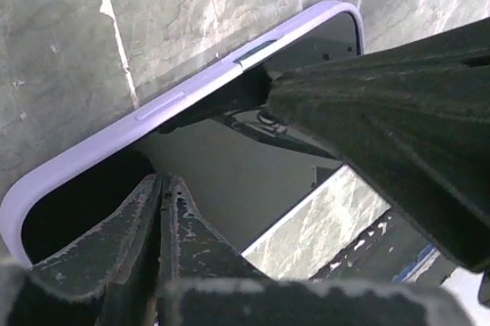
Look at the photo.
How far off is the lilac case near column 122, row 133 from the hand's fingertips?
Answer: 1.9cm
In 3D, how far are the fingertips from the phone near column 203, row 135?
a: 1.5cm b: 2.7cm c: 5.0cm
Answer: b: 2.7cm
